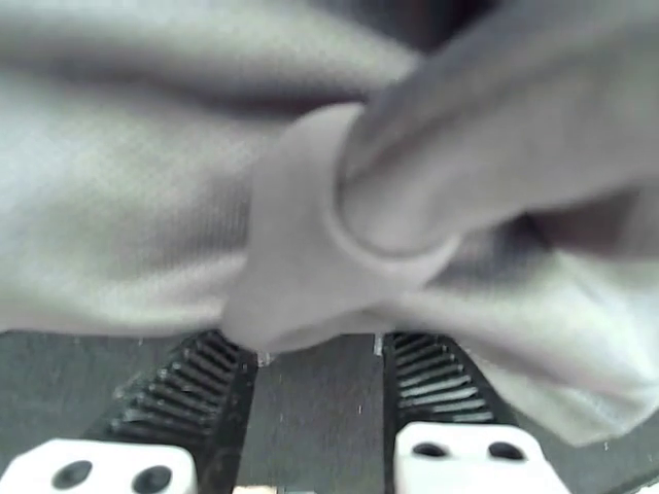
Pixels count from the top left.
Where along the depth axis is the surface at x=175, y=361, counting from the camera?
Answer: roughly 126 mm
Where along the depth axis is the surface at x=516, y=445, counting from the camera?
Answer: roughly 99 mm
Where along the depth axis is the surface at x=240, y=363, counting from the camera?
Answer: roughly 135 mm
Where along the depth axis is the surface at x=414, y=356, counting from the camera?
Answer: roughly 131 mm
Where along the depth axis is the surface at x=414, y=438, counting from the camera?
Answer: roughly 100 mm
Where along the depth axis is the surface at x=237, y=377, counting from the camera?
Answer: roughly 131 mm
